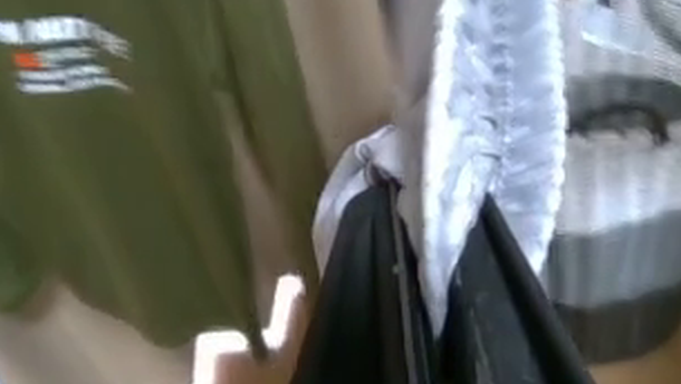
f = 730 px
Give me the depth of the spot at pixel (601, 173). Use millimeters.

794 mm.

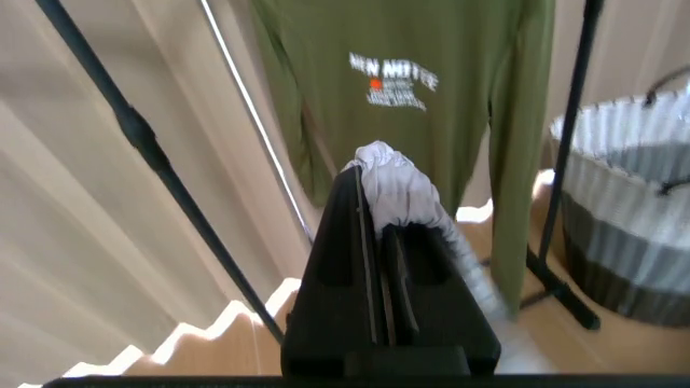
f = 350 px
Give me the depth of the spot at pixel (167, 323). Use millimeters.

992 mm.

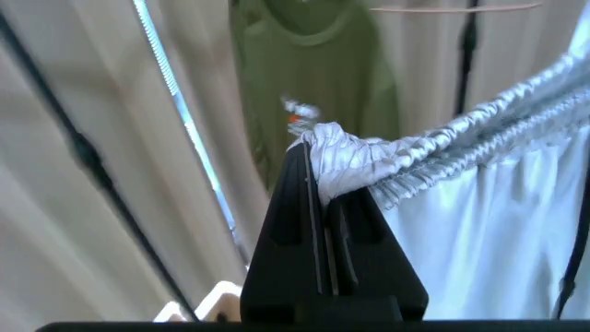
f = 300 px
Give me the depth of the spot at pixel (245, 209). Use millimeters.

854 mm.

